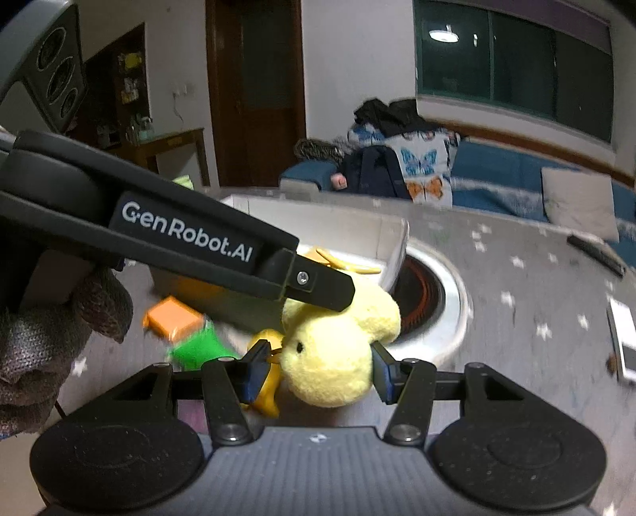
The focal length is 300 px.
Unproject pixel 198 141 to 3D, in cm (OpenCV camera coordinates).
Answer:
(-104.8, -117.7, 227.8)

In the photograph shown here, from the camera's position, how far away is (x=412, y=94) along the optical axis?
1.64m

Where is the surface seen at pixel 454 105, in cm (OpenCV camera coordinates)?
(109.7, -135.9, 190.5)

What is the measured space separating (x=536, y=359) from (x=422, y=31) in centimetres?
272.3

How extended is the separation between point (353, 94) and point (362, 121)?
11.90 inches

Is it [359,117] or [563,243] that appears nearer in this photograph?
[563,243]

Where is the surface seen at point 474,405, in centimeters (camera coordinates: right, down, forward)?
(3.9, 3.3, 6.2)

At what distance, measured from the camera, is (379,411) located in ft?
0.71

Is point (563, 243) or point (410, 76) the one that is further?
point (410, 76)

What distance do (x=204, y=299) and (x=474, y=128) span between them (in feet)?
7.34

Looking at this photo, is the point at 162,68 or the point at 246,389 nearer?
the point at 246,389

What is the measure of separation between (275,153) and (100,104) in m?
2.85

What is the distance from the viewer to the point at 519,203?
5.020 feet

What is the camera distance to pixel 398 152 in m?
1.52

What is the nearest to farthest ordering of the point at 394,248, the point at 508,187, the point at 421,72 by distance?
1. the point at 394,248
2. the point at 508,187
3. the point at 421,72

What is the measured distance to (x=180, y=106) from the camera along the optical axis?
7.142ft

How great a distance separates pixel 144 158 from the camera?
5.822ft

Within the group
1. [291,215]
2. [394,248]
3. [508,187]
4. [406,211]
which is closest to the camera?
[394,248]

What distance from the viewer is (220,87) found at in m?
2.02

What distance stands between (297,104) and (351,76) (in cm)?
46.0

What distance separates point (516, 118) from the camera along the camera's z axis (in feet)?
5.73

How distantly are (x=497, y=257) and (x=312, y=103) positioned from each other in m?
1.93

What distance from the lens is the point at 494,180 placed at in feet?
5.18
